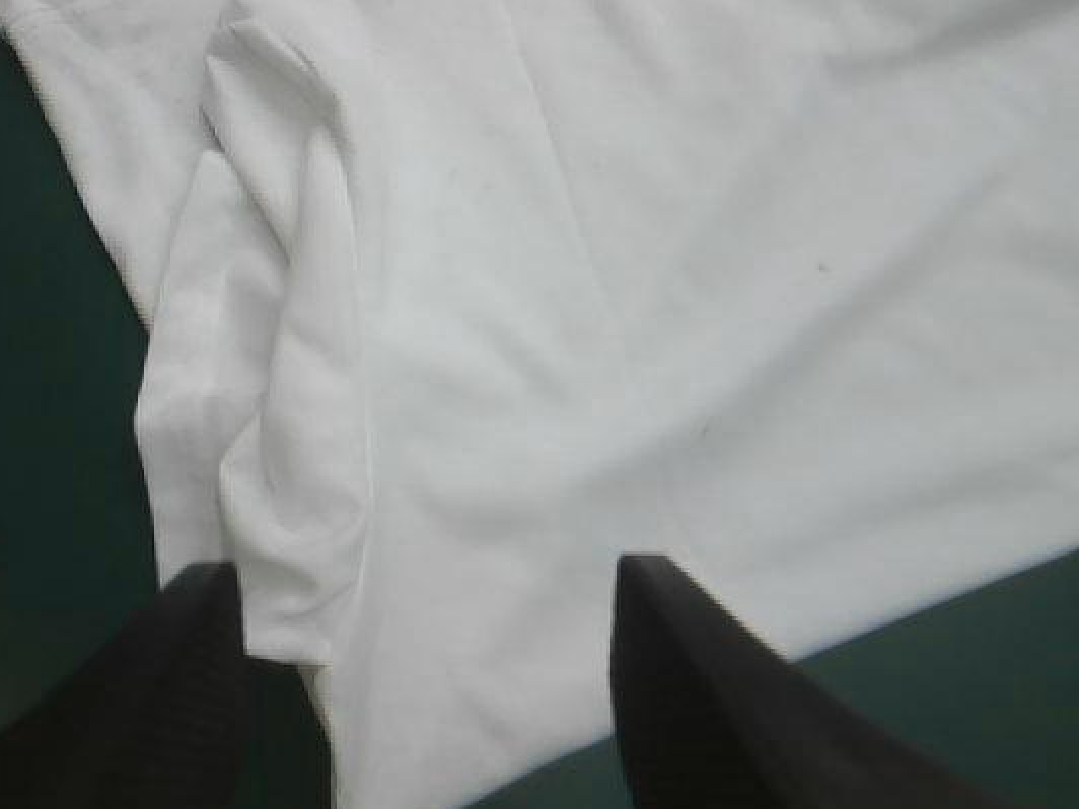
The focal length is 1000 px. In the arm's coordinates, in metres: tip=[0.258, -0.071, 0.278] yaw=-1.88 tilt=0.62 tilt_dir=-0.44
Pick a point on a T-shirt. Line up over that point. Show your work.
T-shirt: pixel (595, 236)
Going straight down, the gripper lands at: (375, 625)
Gap right in the image ≈ 0.079 m
Gap up in the image ≈ 0.129 m
Image right, in the arm's axes = (cos(yaw), sin(yaw)) = (cos(-1.88), sin(-1.88)) = (-0.304, -0.953)
Image up, in the arm's axes = (-sin(yaw), cos(yaw)) = (0.953, -0.304)
Move = gap right * image right + gap up * image up = 0.079 * (-0.304, -0.953) + 0.129 * (0.953, -0.304) = (0.099, -0.115) m
Goal = tip + move = (0.258, -0.071) + (0.099, -0.115) = (0.357, -0.186) m
Distance to move = sqrt(0.099^2 + (-0.115)^2) = 0.152 m
Lined up already (within 0.02 m)? 0.152 >= 0.02, so no
